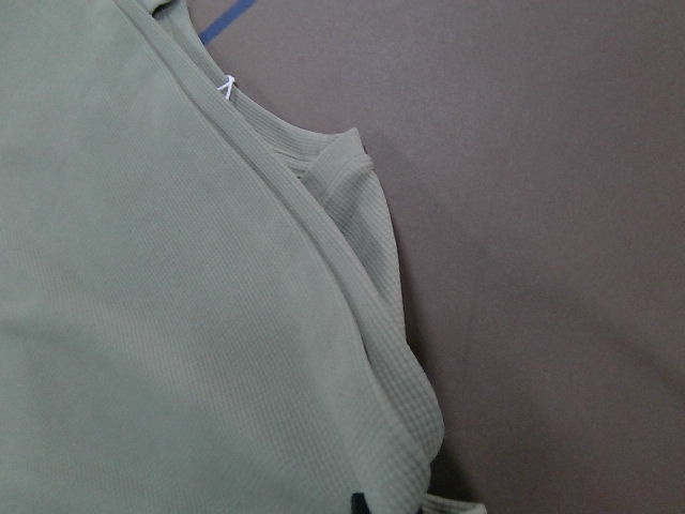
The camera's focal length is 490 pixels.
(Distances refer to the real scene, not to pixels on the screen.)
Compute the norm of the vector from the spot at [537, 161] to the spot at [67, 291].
0.249 m
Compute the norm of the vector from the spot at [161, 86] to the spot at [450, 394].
0.229 m
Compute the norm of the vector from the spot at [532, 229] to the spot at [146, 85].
0.229 m
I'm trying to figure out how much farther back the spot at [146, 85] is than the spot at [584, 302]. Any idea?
0.098 m
